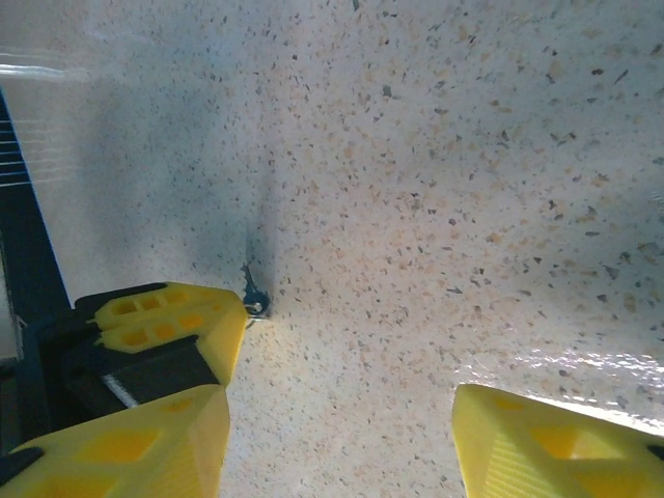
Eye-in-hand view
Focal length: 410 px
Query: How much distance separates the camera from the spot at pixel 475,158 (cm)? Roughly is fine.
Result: 12 cm
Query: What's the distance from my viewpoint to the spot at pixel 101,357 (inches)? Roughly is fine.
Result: 6 in
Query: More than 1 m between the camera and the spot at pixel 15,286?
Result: no
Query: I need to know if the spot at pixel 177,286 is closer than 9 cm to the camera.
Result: no
